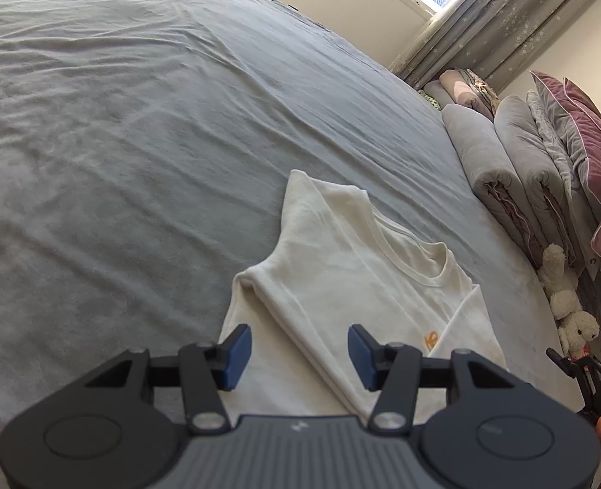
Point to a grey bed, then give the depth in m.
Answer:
(135,139), 0.219 m

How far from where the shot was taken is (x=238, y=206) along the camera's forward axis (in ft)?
0.79

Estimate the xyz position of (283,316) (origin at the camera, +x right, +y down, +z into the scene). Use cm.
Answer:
(-1.0, 4.4, 18.8)

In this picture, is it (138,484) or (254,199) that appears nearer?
(138,484)

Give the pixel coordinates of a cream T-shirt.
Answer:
(343, 279)

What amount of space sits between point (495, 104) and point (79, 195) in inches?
81.11

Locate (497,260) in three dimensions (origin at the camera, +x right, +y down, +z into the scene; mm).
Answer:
(397, 29, 533)

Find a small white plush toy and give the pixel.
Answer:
(567, 301)

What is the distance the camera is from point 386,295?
10.35 inches

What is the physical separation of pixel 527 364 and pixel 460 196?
0.38 m

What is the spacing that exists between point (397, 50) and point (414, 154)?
192.6 cm

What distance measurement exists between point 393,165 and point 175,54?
366 mm

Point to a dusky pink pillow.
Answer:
(592, 164)

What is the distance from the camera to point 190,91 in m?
0.30

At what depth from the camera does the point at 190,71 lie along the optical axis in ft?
1.07

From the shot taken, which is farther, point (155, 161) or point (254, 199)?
point (254, 199)

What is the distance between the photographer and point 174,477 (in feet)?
0.14

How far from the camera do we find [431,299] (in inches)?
12.03

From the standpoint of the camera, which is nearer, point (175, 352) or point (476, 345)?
point (175, 352)

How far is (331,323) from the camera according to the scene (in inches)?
8.25

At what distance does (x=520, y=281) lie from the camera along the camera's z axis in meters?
0.56
